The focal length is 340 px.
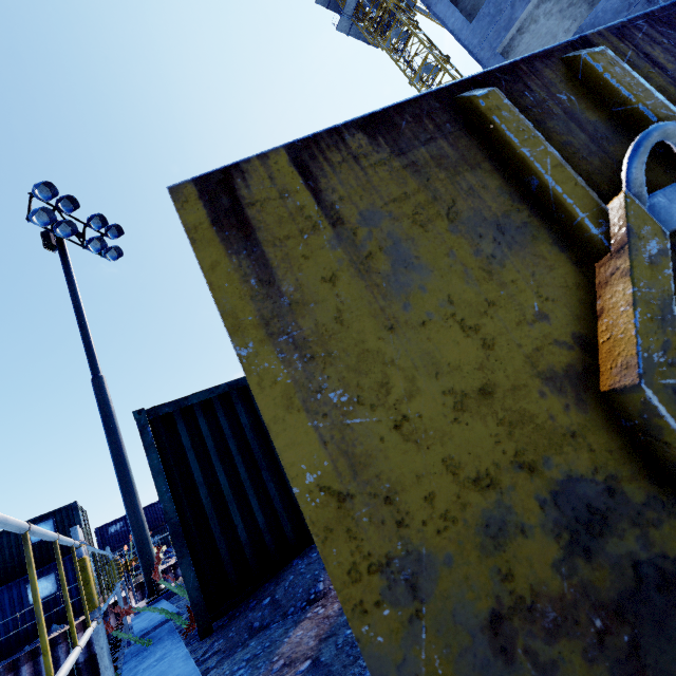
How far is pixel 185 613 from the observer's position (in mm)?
5180

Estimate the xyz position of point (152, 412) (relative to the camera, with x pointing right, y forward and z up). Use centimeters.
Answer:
(-241, 439, -97)

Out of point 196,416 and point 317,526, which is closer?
point 317,526

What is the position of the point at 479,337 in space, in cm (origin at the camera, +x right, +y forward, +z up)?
(27, 65, 0)

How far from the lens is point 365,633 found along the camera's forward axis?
19.6 inches

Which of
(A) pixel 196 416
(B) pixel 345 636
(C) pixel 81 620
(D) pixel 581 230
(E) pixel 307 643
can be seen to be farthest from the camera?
(C) pixel 81 620

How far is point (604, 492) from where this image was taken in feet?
1.83

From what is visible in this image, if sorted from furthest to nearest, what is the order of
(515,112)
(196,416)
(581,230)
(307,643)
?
1. (196,416)
2. (307,643)
3. (515,112)
4. (581,230)

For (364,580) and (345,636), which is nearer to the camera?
(364,580)

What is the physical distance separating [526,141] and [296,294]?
2.02 ft

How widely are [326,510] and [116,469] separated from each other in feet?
33.1

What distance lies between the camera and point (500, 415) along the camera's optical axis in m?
0.60

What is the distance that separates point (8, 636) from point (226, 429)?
59.9 ft

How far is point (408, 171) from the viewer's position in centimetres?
78

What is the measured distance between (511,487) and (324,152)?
2.60 ft

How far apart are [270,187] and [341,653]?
2526 millimetres

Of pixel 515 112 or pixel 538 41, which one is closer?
pixel 515 112

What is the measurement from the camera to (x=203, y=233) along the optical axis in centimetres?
72

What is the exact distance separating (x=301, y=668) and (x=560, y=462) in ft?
7.98

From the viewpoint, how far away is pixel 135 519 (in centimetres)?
810

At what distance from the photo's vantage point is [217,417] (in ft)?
15.2

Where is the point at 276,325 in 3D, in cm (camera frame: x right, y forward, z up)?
(-12, 65, 2)

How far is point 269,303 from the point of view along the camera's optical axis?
0.67 metres
